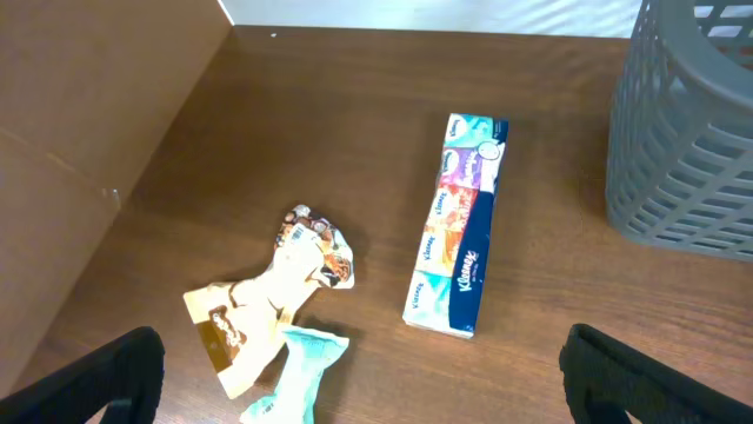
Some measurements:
Were the long tissue pack at x=442, y=304 moved across to the gripper's other side, would it appear left of the gripper in the image?
(A) yes
(B) no
=> A
Is the x-value of the pale teal packet at x=318, y=348 larger than that of the long tissue pack at x=442, y=304 in the image?
(A) no
(B) yes
=> A
